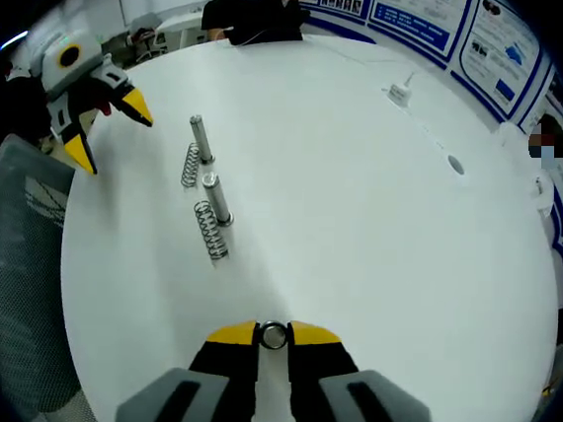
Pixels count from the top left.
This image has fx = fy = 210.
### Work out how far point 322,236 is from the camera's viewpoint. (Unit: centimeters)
17.7 centimeters

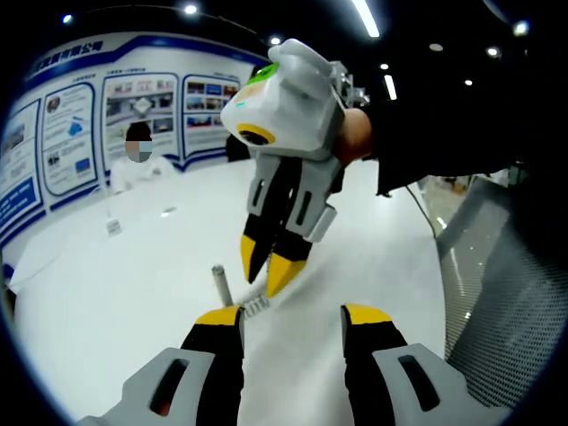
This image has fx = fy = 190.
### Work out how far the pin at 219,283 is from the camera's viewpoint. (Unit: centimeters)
15.4 centimeters

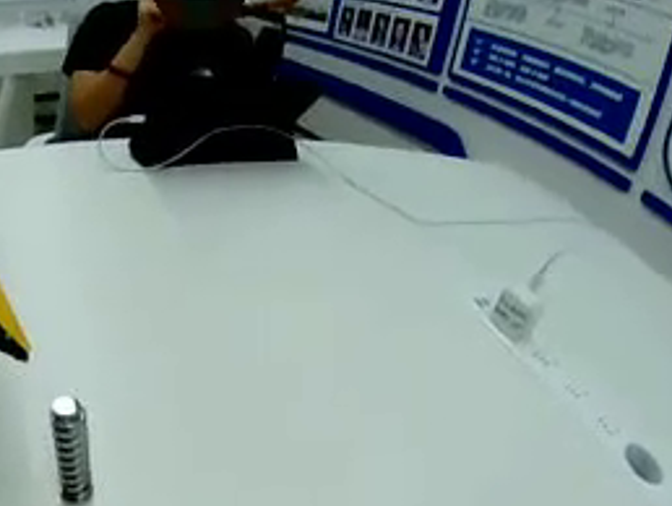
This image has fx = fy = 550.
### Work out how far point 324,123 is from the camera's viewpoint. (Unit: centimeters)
372.7 centimeters

